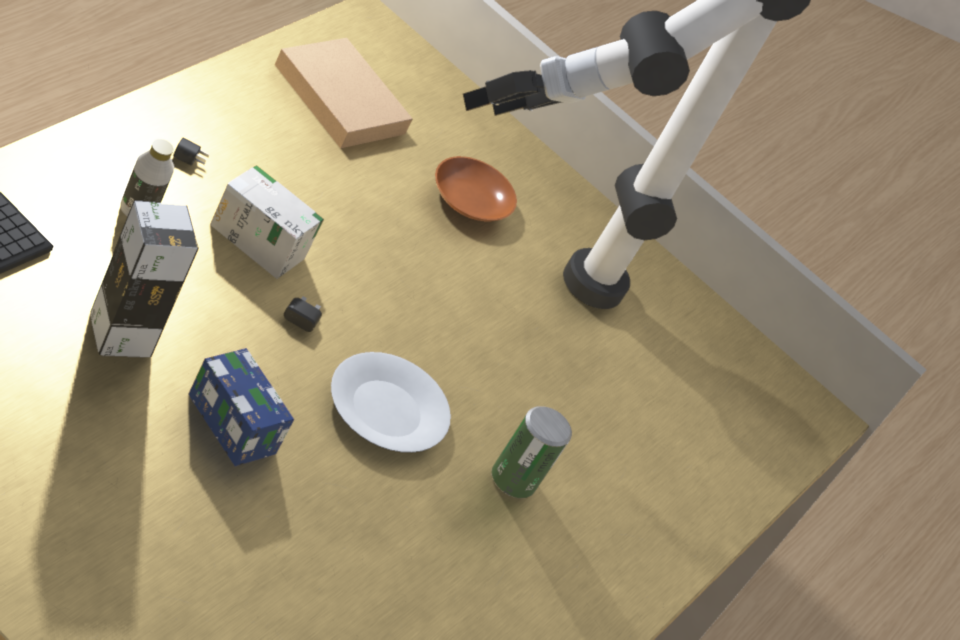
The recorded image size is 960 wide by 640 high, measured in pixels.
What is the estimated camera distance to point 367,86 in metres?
3.051

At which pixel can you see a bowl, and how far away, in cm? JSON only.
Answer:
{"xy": [475, 188], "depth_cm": 303.9}

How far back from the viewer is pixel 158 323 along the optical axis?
2.500 m

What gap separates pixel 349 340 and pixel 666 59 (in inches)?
22.82

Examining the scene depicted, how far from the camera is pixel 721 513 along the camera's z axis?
2.777m

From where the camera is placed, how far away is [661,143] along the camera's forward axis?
2.791 m

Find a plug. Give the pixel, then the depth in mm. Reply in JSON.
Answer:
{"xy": [303, 314], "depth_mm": 2675}

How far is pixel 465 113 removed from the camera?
3.163 meters

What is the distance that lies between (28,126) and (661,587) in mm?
1798

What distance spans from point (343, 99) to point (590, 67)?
54.5 cm

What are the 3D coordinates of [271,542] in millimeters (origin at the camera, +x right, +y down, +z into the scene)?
(-255, 272, 2424)

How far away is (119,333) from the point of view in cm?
249.4

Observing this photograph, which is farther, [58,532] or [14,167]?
[14,167]

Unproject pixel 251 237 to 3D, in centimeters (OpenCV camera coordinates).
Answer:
(-31.4, -11.3, 272.6)

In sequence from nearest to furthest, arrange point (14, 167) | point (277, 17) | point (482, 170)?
point (14, 167), point (482, 170), point (277, 17)

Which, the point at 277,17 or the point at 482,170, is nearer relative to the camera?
the point at 482,170

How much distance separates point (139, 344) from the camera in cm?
252.1

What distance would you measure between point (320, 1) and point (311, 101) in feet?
5.060

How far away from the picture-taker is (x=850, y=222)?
4.746 m
